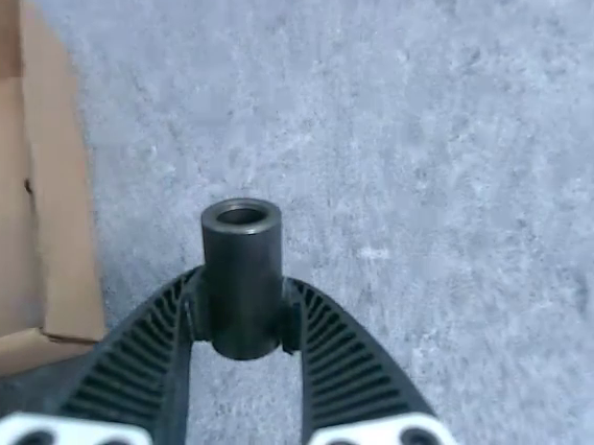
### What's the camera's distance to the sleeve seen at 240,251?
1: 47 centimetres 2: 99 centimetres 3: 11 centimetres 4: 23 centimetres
3

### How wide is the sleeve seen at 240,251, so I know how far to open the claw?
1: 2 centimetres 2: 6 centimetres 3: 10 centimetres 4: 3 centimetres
1

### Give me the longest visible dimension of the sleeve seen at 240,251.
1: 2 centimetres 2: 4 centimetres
2

